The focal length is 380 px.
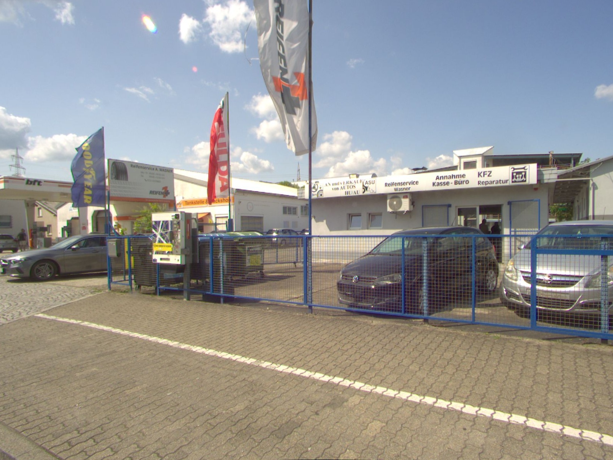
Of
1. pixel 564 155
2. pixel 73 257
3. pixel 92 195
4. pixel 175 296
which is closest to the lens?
pixel 175 296

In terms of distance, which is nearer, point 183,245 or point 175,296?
point 183,245

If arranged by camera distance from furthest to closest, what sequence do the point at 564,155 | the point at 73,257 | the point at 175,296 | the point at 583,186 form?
the point at 564,155 > the point at 583,186 > the point at 73,257 > the point at 175,296

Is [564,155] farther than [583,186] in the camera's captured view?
Yes

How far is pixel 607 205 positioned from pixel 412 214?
21.1m

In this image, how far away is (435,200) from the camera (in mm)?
14296

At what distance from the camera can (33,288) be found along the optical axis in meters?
10.2

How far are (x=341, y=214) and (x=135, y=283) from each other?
9392 millimetres

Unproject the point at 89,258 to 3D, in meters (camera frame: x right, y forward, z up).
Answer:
(-7.24, 12.92, -0.92)

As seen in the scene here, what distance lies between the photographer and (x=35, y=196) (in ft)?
104

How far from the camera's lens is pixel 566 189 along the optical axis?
39.0 metres

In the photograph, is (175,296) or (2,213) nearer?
(175,296)

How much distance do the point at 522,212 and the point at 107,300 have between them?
1261cm

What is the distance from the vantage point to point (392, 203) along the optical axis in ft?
48.0

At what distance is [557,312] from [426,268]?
1799mm

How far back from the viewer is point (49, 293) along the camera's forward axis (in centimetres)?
936

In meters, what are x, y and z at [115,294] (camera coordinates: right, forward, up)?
(-4.42, 8.89, -1.44)

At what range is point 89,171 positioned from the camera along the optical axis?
17.5m

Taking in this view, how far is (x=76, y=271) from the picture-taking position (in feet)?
41.6

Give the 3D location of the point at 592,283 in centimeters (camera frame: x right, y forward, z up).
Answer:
(382, 484, -68)

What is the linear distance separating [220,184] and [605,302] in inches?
457

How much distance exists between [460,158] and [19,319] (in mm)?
77081

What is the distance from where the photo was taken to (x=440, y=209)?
14.2m
